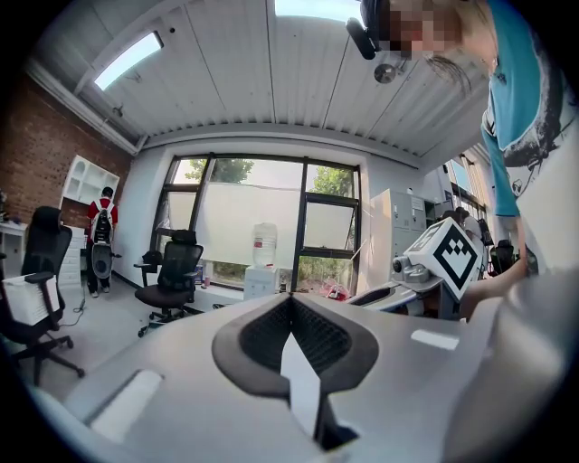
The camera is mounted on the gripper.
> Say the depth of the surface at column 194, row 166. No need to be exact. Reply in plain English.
Maybe 2.1 m.
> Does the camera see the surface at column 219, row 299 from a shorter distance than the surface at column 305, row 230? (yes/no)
yes
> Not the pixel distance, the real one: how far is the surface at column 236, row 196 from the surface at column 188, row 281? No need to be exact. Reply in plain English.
~1.4 m
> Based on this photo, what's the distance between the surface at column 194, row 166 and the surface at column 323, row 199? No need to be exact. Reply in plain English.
Just about 2.4 m.
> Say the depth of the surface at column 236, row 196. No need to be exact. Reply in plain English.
Maybe 2.0 m.
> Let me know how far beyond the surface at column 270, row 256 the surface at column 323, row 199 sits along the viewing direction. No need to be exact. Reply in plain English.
Roughly 0.6 m farther from the camera.
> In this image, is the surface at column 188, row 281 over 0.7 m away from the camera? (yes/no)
yes
